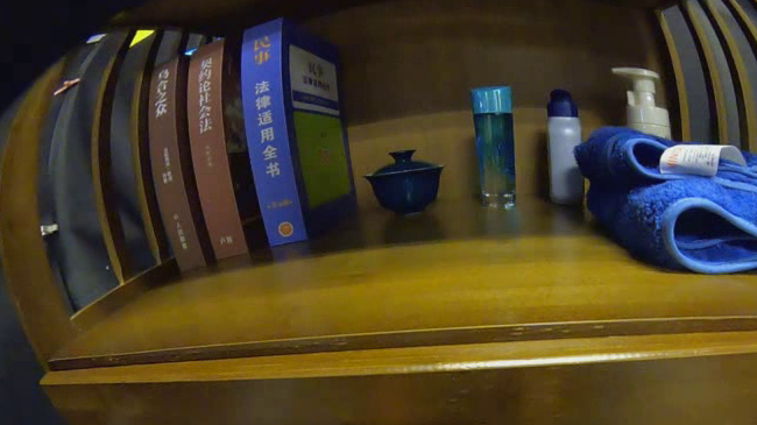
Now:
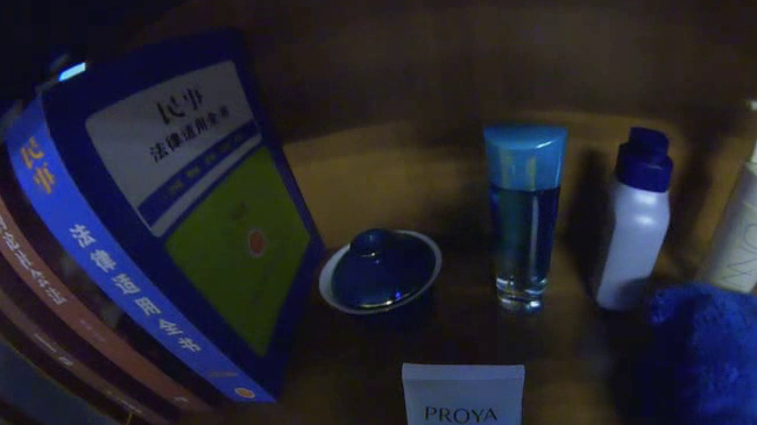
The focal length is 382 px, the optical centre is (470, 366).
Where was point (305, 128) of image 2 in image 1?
[360, 122]
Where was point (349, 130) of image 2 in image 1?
[386, 124]
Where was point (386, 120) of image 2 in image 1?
[408, 118]
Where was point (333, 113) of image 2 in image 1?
[379, 113]
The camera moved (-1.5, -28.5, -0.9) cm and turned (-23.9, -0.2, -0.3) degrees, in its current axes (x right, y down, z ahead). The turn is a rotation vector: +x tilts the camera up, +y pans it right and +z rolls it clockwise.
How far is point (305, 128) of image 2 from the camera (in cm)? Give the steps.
Same point in image 1: (360, 122)
Lens distortion: too large to triangulate
Depth ≈ 21.1 cm
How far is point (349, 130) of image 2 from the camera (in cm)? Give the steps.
Same point in image 1: (386, 124)
Lens distortion: too large to triangulate
Depth ≈ 21.9 cm
